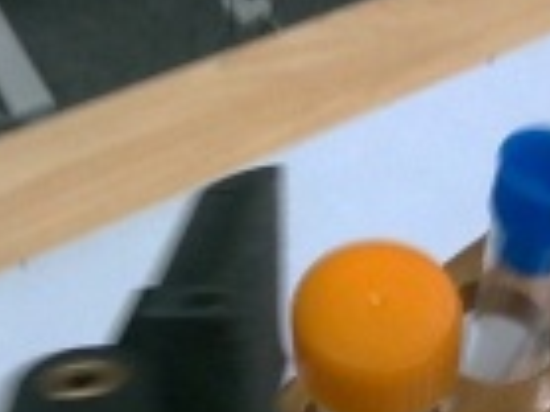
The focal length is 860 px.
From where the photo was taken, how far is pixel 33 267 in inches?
11.44

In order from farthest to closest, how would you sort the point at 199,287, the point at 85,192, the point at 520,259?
the point at 85,192, the point at 520,259, the point at 199,287

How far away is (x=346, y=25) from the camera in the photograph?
41.7 centimetres

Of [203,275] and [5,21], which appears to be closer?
[203,275]

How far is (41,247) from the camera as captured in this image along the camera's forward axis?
1.055ft

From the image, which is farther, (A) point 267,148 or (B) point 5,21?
(B) point 5,21

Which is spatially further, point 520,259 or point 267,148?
point 267,148

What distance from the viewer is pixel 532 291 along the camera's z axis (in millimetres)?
131

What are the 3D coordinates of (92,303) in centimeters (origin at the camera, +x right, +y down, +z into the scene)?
(-5.6, 3.0, 27.5)

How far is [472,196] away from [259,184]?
0.205 meters

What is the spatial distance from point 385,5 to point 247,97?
9.8 centimetres

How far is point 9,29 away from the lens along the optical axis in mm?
1527

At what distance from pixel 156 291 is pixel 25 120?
135.3cm

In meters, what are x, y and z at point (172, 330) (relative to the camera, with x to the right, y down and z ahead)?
(-0.009, 0.011, 0.077)

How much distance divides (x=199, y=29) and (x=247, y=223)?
58.59 inches

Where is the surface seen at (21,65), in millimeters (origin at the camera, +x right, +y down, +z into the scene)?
(-412, -231, 1453)

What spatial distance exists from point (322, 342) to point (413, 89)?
0.975ft

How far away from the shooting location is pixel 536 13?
412mm

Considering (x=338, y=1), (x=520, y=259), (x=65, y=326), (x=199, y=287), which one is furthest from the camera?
(x=338, y=1)

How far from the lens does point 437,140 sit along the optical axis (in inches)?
12.52

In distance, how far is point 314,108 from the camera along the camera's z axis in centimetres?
37.0

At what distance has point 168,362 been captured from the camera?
78mm

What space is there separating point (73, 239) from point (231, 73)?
0.115m
